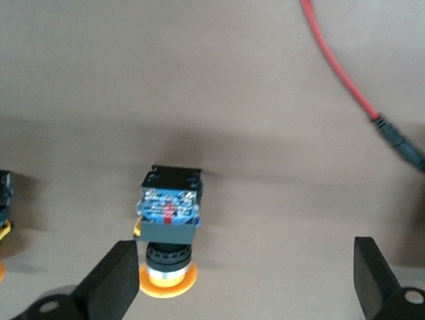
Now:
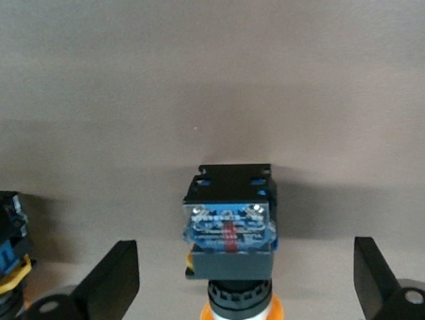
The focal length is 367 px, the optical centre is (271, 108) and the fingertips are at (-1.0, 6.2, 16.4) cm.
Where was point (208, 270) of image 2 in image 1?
[150, 234]
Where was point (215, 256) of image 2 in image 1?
[157, 225]
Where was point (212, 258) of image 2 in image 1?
[154, 226]
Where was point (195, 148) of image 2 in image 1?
[149, 153]
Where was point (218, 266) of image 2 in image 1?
[157, 232]
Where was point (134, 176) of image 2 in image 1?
[103, 168]
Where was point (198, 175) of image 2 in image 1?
[151, 171]
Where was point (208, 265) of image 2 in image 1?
[150, 231]
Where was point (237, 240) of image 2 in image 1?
[172, 215]
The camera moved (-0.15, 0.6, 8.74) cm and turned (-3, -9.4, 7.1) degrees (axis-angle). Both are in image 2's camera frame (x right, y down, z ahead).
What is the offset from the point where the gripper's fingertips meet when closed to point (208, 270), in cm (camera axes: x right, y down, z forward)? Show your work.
Match in image 1: (150, 234)
Lens distortion: small
With the camera's turn undone = (150, 234) rotated by (3, 9.4, -7.1) degrees = (229, 218)
Parallax in y = 218 - 270 = -52 px
Pixels from centre = 218 - 108 = 110 px
Depth = (focal length * move down - pixels from centre * move ahead) / parallax = (367 * 0.6 - 110 * 8.74) / (-52) = (220.2 - 961.4) / (-52) = -741.2 / (-52) = 14.3 cm
Right of the camera = (x - centre x) * depth / focal length = (208 - 271) * 14.3 / 367 = -2.5 cm
Down from the camera = (y - centre y) * depth / focal length = (270 - 108) * 14.3 / 367 = 6.3 cm
Offset = (right, down, depth) - fingertips = (-2.5, 6.3, 14.3) - (-1.0, 6.2, 16.4) = (-1.5, 0.1, -2.1) cm
If I closed now, would that point be between the fingertips? yes
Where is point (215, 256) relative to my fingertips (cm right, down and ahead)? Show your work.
Match in image 1: (157, 225)
Lens distortion: small
With the camera's turn undone = (157, 225) rotated by (3, 9.4, -7.1) degrees = (235, 210)
Parallax in y = 210 - 256 = -46 px
Pixels from centre = 210 - 108 = 102 px
Depth = (focal length * move down - pixels from centre * move ahead) / parallax = (367 * 0.6 - 102 * 8.74) / (-46) = (220.2 - 891.48) / (-46) = -671.28 / (-46) = 14.6 cm
Right of the camera = (x - centre x) * depth / focal length = (215 - 271) * 14.6 / 367 = -2.2 cm
Down from the camera = (y - centre y) * depth / focal length = (256 - 108) * 14.6 / 367 = 5.9 cm
Offset = (right, down, depth) - fingertips = (-2.2, 5.9, 14.6) - (-1.0, 6.2, 16.4) = (-1.2, -0.3, -1.8) cm
If I closed now, would that point be between the fingertips? yes
